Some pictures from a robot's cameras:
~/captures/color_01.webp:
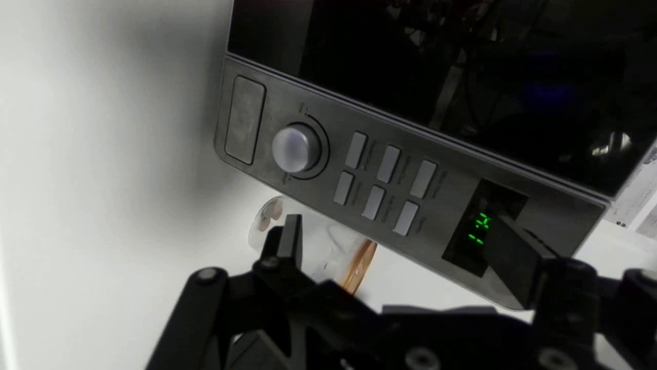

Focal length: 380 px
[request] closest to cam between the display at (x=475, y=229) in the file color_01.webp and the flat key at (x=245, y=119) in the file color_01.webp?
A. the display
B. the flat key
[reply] A. the display
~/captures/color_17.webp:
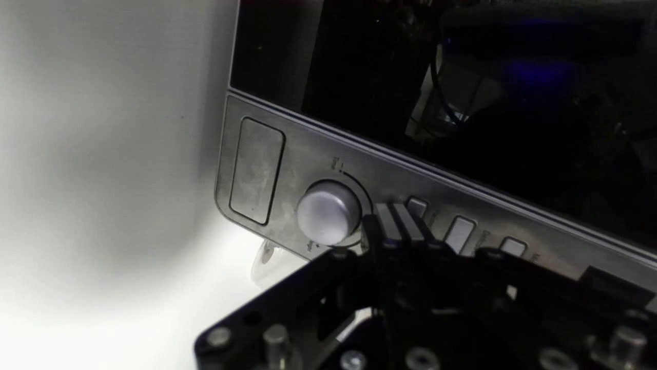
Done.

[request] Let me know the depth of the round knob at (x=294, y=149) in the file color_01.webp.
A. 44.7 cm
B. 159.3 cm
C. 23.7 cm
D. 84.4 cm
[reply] C. 23.7 cm
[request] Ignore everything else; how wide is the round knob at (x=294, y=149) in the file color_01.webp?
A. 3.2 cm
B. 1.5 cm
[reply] A. 3.2 cm
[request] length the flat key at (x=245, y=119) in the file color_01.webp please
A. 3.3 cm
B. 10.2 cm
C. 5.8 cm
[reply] C. 5.8 cm
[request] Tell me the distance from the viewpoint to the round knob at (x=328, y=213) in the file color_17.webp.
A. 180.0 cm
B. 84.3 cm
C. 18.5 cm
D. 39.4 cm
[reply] C. 18.5 cm
